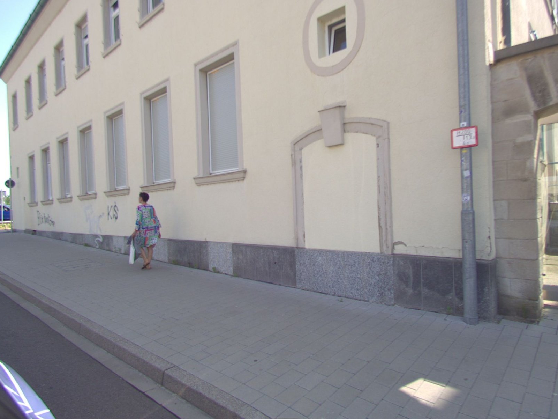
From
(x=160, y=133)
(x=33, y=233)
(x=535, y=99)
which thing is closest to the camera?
(x=535, y=99)

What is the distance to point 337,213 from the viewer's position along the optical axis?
490 centimetres

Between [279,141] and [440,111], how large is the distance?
2525mm

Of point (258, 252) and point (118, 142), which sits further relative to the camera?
point (118, 142)

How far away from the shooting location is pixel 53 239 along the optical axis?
14.5 metres

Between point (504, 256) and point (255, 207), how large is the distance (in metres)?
3.76

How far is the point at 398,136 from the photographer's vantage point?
4.24 metres

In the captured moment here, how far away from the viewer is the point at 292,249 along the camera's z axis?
5.53 m

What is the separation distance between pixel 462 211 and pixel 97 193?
35.2 feet

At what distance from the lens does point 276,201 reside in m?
5.74

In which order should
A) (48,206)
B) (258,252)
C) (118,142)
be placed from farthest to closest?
(48,206)
(118,142)
(258,252)

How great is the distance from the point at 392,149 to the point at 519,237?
166 centimetres

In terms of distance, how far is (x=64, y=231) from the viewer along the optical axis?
44.5 ft

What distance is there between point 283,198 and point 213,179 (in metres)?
1.87

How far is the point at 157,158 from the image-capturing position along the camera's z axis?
8.91 meters

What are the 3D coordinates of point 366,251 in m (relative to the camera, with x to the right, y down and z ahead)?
(1.19, 0.55, 4.65)

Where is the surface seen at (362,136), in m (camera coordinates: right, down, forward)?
(1.12, -0.94, 4.60)

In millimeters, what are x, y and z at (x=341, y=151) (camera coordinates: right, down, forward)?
(882, -791, 4815)

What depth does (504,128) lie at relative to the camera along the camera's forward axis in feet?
11.9

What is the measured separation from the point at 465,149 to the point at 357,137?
1.47 metres

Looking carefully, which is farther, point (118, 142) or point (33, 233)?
point (33, 233)

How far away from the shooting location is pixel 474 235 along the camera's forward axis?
140 inches

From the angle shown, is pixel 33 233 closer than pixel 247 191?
No
